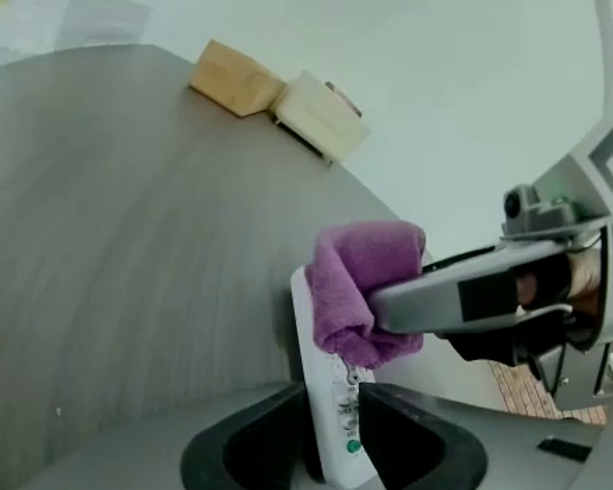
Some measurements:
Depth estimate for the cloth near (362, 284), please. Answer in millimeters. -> 112 millimeters
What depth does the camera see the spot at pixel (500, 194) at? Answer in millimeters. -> 802 millimeters
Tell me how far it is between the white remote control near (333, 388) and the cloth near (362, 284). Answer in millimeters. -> 59 millimeters
